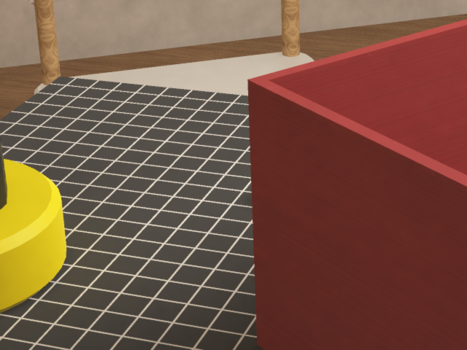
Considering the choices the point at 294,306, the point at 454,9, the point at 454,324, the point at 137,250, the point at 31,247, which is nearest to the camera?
the point at 454,324

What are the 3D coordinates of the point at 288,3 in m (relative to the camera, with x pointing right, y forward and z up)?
(0.085, 1.962, 0.266)

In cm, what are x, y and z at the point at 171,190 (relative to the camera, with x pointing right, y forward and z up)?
(-3.3, 67.7, -0.8)

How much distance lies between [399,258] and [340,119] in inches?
2.10

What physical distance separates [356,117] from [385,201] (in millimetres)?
91

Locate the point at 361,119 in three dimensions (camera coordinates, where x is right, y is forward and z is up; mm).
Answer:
(53, 520, 23)

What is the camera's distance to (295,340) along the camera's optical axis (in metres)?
0.509

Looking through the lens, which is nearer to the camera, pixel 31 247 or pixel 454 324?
pixel 454 324

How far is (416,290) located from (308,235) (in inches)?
2.42

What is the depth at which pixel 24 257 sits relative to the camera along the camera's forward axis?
565 millimetres

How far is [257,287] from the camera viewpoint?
0.524m

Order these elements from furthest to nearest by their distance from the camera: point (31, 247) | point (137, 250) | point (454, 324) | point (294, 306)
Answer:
point (137, 250) > point (31, 247) > point (294, 306) > point (454, 324)

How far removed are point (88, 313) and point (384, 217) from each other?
0.181m

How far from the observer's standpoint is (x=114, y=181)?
2.267 feet

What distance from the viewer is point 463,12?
3.618 metres

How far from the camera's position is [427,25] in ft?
11.605

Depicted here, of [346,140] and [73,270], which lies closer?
[346,140]

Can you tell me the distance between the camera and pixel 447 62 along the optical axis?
1.761 ft

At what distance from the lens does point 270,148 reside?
1.596ft

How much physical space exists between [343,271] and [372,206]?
0.121 feet

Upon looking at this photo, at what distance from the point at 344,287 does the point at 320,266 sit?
0.049 feet

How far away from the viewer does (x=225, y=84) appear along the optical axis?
190.1 centimetres

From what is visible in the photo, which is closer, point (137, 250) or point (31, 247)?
point (31, 247)
